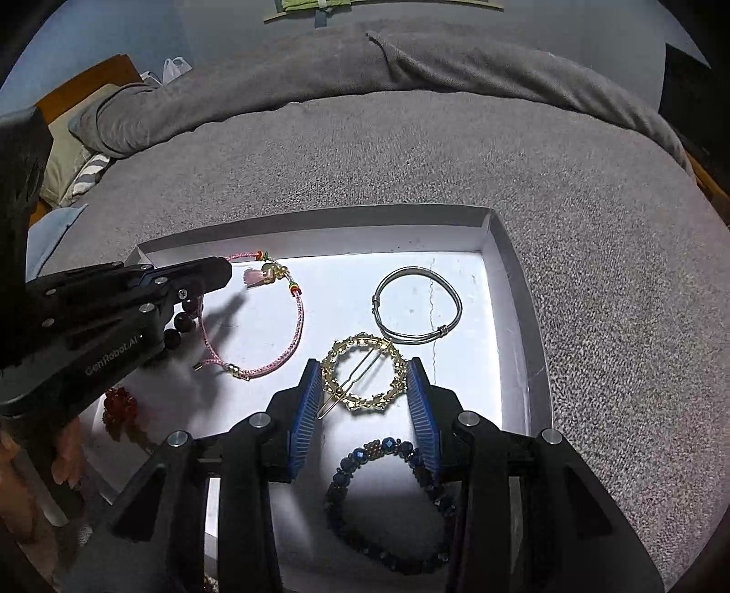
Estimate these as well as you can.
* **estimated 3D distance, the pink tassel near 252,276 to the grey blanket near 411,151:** 8 inches
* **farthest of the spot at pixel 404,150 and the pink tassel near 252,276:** the spot at pixel 404,150
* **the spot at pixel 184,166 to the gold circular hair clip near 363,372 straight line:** 18 inches
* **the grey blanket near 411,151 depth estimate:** 10 inches
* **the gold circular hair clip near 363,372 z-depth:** 5 inches
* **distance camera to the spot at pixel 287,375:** 6 inches
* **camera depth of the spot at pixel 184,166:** 14 inches
